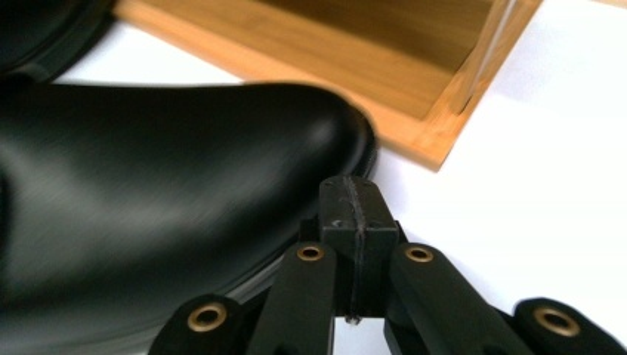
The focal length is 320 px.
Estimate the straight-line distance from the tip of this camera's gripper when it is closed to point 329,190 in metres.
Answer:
0.018

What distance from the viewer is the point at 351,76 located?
0.673 ft

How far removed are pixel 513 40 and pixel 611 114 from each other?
75mm

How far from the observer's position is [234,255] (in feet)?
0.388

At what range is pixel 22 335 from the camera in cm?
12.0

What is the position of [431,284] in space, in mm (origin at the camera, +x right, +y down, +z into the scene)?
(22, 20, 60)

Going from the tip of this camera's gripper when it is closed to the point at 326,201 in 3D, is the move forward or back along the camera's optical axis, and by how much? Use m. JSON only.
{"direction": "back", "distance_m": 0.024}

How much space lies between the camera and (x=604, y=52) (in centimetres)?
20.2

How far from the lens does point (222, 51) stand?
223 millimetres

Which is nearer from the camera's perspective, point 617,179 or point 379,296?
point 379,296

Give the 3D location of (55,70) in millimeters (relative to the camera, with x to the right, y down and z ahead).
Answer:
(-191, -80, 237)

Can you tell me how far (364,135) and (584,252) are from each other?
0.107m

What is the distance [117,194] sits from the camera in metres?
0.139

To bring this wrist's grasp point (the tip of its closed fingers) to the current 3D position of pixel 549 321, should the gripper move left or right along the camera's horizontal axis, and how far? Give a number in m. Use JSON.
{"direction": "right", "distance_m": 0.032}

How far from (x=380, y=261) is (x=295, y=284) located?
2.5 centimetres

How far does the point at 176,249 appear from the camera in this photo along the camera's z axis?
118mm

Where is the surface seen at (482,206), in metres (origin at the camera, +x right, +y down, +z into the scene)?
(0.081, 0.014, 0.153)

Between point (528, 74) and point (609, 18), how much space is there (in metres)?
0.084

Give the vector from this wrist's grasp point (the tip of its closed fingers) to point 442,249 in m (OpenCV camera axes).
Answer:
(0.050, 0.026, 0.033)

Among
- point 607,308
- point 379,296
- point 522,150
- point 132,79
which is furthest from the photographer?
point 132,79

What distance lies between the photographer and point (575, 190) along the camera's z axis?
152mm

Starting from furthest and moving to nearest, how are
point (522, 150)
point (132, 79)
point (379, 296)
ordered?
point (132, 79) → point (522, 150) → point (379, 296)

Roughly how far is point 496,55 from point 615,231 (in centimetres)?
11.9

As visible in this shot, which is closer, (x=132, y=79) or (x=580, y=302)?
(x=580, y=302)

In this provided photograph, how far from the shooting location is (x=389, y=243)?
0.075 metres

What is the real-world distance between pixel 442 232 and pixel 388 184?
1.38 inches

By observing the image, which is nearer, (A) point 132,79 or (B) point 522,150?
(B) point 522,150
